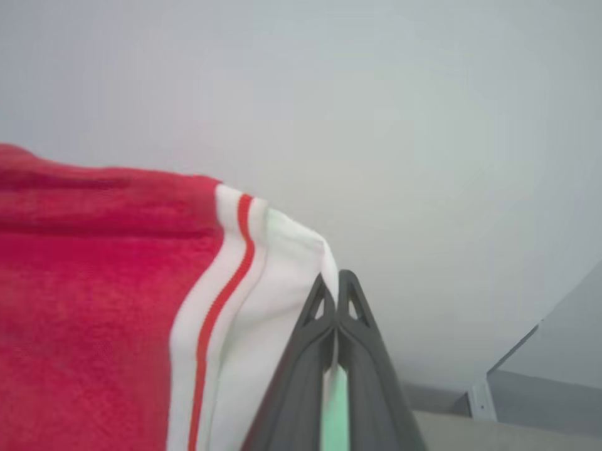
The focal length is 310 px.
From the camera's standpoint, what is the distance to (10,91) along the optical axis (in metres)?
0.255

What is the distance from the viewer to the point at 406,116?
226 millimetres

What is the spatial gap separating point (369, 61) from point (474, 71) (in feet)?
0.237

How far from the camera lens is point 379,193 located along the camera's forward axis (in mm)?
265

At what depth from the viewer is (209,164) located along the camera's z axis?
271 mm

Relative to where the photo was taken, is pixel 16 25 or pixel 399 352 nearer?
pixel 16 25

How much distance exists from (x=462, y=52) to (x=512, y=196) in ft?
0.420

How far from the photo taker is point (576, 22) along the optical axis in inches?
6.84

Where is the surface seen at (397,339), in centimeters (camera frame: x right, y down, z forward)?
(11.9, 14.1, 37.5)

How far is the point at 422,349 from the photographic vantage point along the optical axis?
0.381 meters

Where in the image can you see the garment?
(57, 301)

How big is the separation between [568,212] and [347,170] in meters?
0.200

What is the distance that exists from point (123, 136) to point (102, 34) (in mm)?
74

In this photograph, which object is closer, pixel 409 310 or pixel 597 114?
pixel 597 114

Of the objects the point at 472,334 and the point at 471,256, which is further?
the point at 472,334

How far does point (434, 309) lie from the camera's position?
0.338m

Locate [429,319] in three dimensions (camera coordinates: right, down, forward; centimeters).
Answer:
(14.9, 11.0, 34.9)

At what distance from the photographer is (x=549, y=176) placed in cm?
23.4
